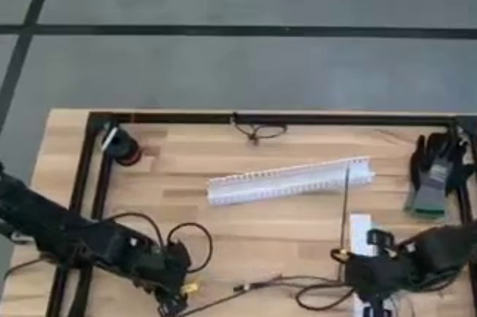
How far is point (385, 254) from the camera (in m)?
0.891
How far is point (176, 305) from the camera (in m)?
0.900
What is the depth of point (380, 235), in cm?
89.3
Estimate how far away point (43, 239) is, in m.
0.875
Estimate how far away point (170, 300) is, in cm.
91.0
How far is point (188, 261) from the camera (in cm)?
92.3
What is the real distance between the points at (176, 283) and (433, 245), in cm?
44.7
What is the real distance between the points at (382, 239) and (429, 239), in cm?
17.3
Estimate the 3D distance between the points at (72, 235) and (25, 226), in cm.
13.9
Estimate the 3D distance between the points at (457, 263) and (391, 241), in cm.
20.5
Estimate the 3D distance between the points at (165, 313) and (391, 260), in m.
0.442
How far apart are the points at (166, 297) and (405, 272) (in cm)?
46.7
